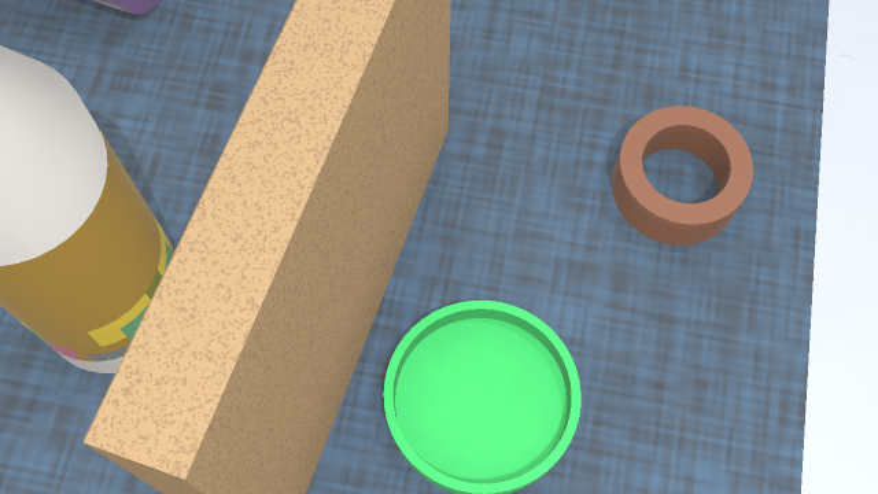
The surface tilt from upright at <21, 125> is 22°.
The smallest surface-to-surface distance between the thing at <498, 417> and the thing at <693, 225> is 5.5cm.
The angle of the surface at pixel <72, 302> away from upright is 0°.
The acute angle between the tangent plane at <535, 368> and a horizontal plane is 0°.
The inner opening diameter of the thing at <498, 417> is 6.0cm.
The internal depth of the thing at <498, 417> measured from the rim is 0.9cm.
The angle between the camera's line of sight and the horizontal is 67°.
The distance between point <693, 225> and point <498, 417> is 9.6cm.
